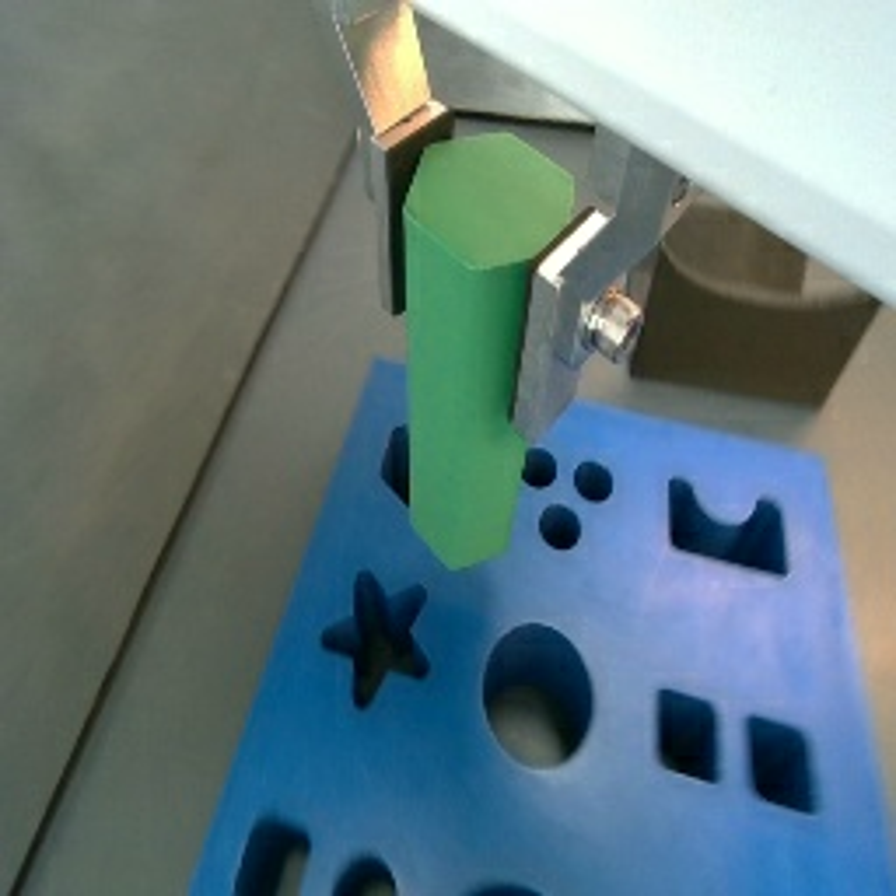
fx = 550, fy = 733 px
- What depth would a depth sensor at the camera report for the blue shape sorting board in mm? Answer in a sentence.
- The camera is 210 mm from the blue shape sorting board.
